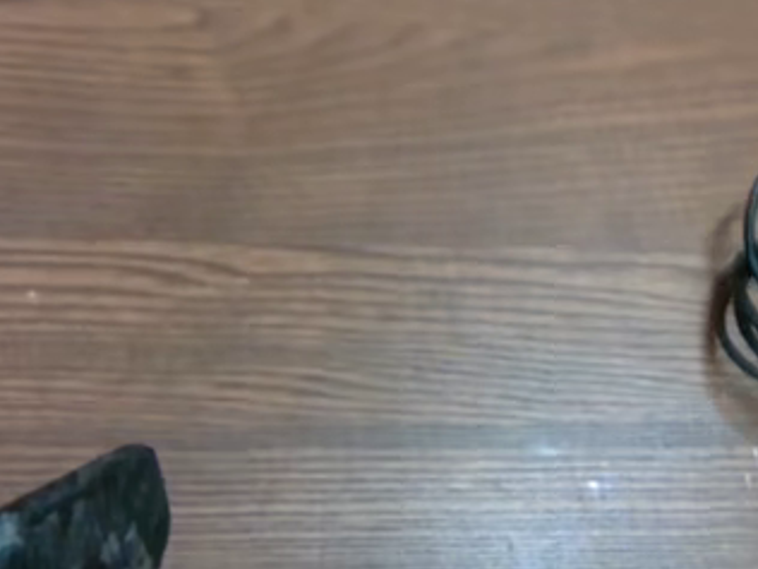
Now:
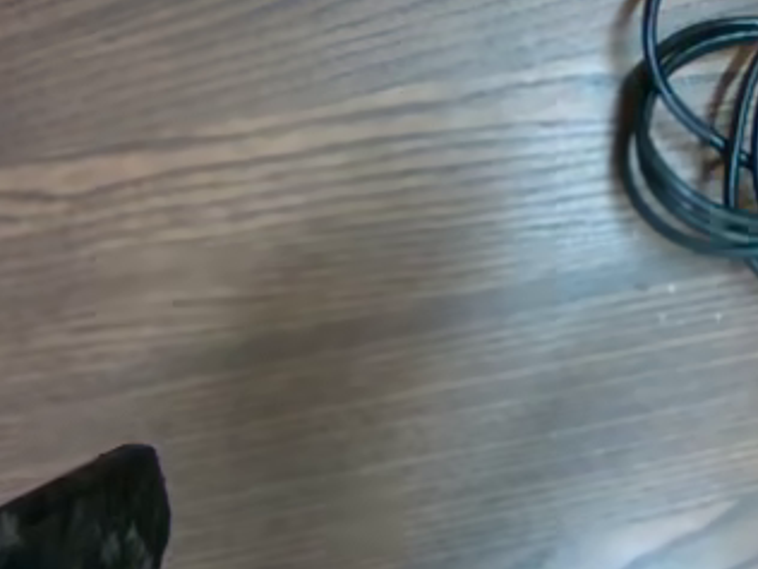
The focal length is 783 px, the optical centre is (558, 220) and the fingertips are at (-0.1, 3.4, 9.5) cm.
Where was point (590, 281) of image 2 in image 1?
[683, 432]
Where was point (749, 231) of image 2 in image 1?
out of view
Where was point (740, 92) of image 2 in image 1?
out of view
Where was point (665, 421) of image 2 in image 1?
out of view
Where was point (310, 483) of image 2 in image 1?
out of view
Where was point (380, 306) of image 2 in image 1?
[494, 417]
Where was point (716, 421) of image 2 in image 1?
out of view
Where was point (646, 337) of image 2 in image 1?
[732, 494]
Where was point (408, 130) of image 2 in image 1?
[543, 280]
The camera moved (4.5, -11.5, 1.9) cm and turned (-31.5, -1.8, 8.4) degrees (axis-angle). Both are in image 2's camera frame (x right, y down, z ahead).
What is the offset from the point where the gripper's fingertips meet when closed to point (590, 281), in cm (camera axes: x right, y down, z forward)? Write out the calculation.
Same point in image 1: (683, 432)
Lens distortion: small
With the camera's turn undone = (683, 432) rotated by (31.5, 1.8, -8.4) degrees = (708, -32)
Shift in y = -32 - 281 = -313 px
Pixels from centre = -32 - 220 = -252 px
Depth = (focal length × move down - pixels from centre × move ahead) / shift = (783 × (-11.5) - (-252) × 1.9) / (-313) = (-9004.5 - (-478.8)) / (-313) = -8525.7 / (-313) = 27.2 cm
Right of the camera = (x - centre x) × depth / focal length = (590 - 558) × 27.2 / 783 = 1.1 cm
Down from the camera = (y - centre y) × depth / focal length = (281 - 220) × 27.2 / 783 = 2.1 cm
From the fingertips = (right, down, depth) - fingertips = (1.1, 2.1, 27.2) - (-0.1, 3.4, 9.5) = (1.2, -1.3, 17.7) cm
Between the fingers? no
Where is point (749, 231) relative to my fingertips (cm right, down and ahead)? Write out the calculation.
Same point in image 1: out of view, so can't triangulate
Estimated depth ≈ 24.8 cm
Right of the camera = (x - centre x) × depth / focal length = (749 - 558) × 24.8 / 783 = 6.0 cm
Down from the camera = (y - centre y) × depth / focal length = (231 - 220) × 24.8 / 783 = 0.3 cm
From the fingertips = (right, down, depth) - fingertips = (6.0, 0.3, 24.8) - (-0.1, 3.4, 9.5) = (6.1, -3.1, 15.3) cm
Between the fingers? no
